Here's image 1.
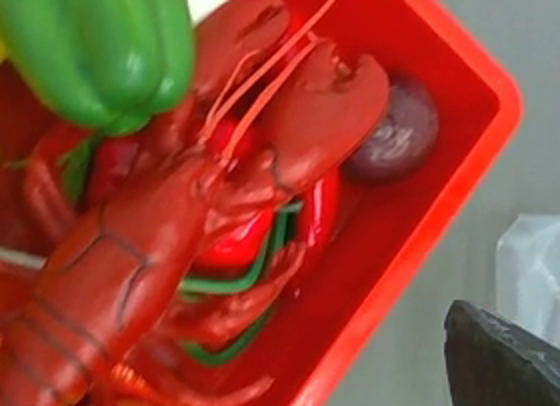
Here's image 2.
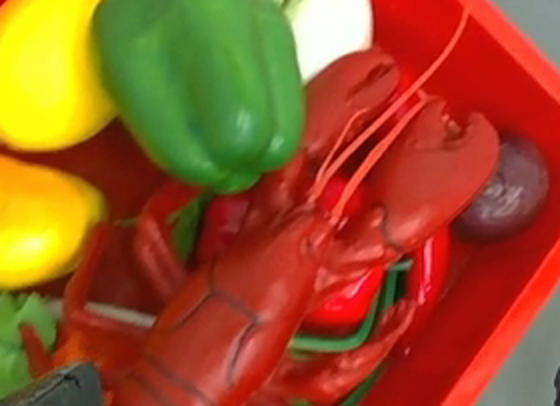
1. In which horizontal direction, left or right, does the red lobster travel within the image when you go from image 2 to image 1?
left
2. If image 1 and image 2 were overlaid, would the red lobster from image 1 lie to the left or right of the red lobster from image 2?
left
